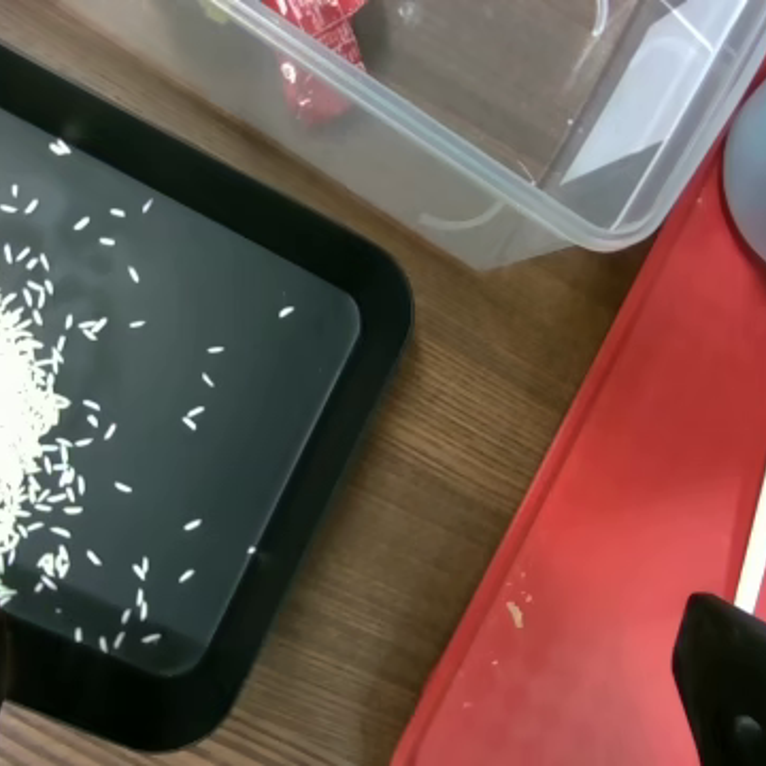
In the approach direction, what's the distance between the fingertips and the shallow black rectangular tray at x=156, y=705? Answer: 0.099 meters
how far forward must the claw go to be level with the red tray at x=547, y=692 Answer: 0.134 meters
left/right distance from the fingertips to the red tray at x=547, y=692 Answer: 0.085 meters to the right
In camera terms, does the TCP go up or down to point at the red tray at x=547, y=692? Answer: down
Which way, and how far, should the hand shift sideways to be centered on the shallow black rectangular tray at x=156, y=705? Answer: 0.068 meters to the left
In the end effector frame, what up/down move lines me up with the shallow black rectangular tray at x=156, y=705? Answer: 0.139 meters down
